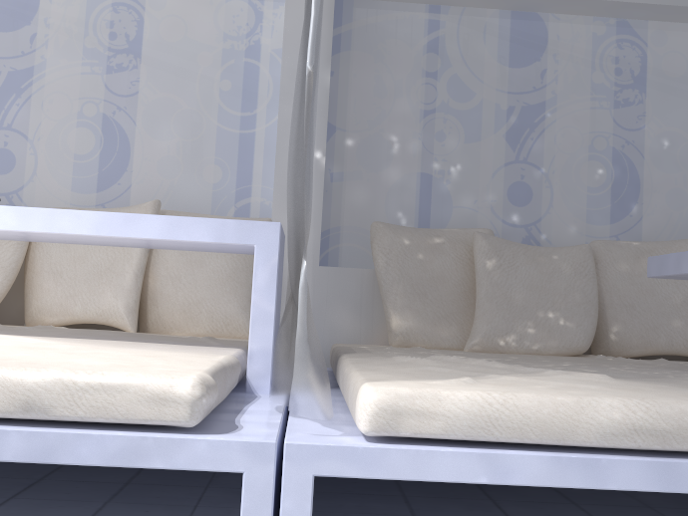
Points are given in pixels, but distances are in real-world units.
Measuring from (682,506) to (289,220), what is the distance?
1.72 metres

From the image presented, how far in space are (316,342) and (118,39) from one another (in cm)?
259

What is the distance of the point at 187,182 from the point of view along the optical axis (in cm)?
375

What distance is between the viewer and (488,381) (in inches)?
69.1

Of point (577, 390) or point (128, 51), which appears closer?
point (577, 390)

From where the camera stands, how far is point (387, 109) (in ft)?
12.5

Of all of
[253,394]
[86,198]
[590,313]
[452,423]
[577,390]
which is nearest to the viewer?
[452,423]

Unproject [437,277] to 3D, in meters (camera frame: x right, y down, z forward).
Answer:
(0.37, 0.08, 3.47)

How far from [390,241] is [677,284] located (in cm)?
114

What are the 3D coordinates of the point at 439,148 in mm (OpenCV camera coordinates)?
(411, -472, 3804)

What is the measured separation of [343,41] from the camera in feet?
12.5

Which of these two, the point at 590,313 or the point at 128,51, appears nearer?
the point at 590,313

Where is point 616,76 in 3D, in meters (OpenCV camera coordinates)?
(1.20, -0.80, 3.86)

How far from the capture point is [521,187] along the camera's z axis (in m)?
3.81

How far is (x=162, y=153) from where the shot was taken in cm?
375

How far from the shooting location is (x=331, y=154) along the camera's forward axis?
3783 mm

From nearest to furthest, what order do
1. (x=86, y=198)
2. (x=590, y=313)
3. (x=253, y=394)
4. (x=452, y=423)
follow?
(x=452, y=423)
(x=253, y=394)
(x=590, y=313)
(x=86, y=198)

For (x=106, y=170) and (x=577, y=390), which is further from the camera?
(x=106, y=170)

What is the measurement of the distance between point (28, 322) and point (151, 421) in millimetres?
2062

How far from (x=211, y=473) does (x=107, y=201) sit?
1.45 m

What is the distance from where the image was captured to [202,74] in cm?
378

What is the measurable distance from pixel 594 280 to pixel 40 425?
2437 millimetres

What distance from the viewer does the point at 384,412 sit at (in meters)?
1.52
